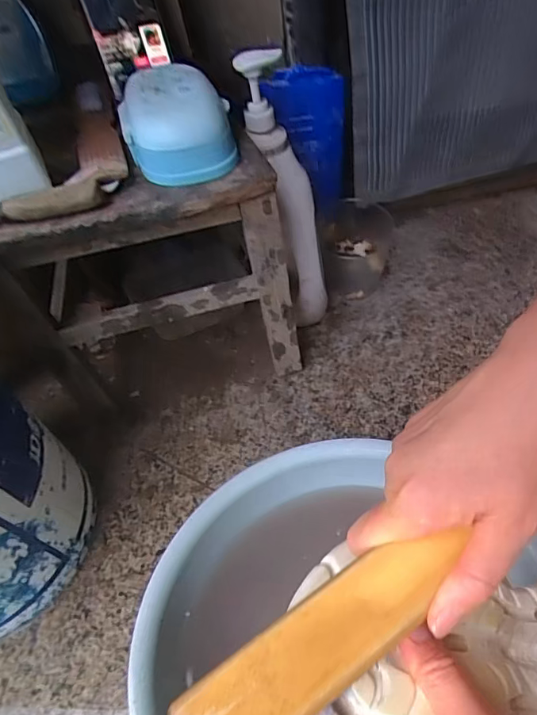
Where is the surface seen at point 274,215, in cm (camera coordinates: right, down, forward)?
(1.3, -13.3, 50.4)

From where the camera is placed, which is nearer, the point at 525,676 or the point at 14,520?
the point at 525,676

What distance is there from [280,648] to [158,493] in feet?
1.401

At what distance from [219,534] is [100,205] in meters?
0.303

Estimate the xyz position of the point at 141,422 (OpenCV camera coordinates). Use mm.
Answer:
(-160, 94, 650)

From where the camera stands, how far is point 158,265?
760 mm

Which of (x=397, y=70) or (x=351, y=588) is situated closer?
(x=351, y=588)

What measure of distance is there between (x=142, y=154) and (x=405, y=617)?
1.462ft

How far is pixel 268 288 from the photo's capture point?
1.832 feet

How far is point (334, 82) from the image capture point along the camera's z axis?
671 mm

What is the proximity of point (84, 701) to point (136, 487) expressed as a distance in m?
0.229

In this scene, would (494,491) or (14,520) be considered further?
(14,520)

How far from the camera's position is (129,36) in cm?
57.3

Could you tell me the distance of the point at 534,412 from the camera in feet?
0.576

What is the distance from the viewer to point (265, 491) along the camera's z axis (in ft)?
1.413

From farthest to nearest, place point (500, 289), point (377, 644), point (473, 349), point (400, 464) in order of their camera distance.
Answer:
point (500, 289)
point (473, 349)
point (400, 464)
point (377, 644)

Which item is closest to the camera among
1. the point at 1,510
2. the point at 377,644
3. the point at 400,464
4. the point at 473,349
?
the point at 377,644

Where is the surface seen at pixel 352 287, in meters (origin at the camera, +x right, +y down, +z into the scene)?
(0.138, -0.101, 0.750)

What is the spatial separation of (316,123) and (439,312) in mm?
306

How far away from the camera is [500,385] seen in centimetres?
18.9

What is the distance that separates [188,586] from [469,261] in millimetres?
650

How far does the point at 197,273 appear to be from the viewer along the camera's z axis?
78.0 cm

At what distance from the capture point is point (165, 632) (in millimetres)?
384
